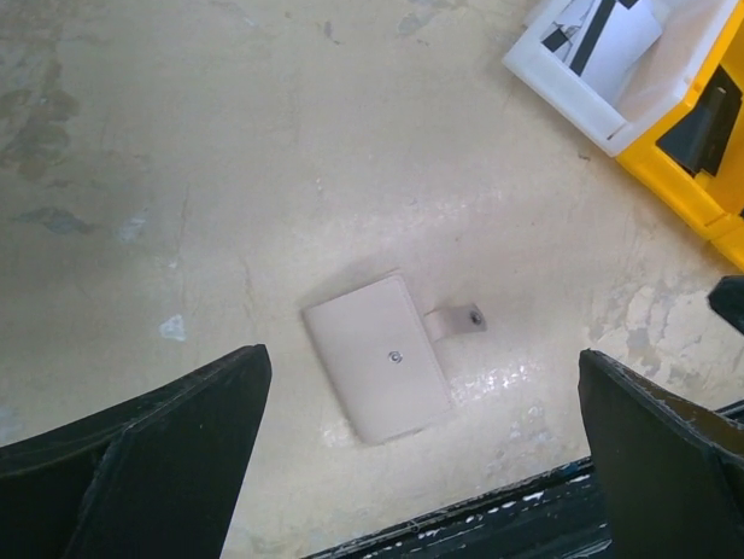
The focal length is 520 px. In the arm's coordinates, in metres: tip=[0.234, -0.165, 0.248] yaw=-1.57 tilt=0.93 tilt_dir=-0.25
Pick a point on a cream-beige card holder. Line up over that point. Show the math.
Cream-beige card holder: pixel (368, 332)
Where the gripper would land: (332, 321)
Error right in the image ≈ 0.024 m
Error up in the image ≈ -0.008 m
Image right, in the arm's axes = (cos(yaw), sin(yaw)) = (cos(-1.57), sin(-1.57)) = (0.001, -1.000)
Image up, in the arm's axes = (-sin(yaw), cos(yaw)) = (1.000, 0.001)
Move = error right × image right + error up × image up = 0.024 × (0.001, -1.000) + (-0.008) × (1.000, 0.001) = (-0.008, -0.024) m
New position = tip + move = (0.234, -0.165) + (-0.008, -0.024) = (0.226, -0.189) m
Distance to move = √((-0.008)² + (-0.024)²) = 0.025 m
Already lined up (within 0.02 m)? 0.025 ≥ 0.02, so no
